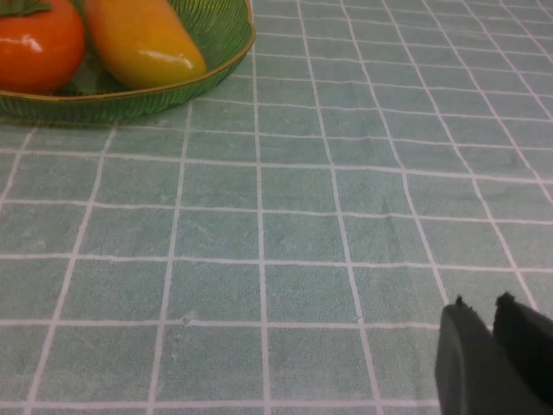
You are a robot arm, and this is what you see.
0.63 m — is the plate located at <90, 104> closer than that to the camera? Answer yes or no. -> yes
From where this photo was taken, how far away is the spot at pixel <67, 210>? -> Close to 0.294 m.
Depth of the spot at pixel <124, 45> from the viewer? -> I'd say 0.351 m.
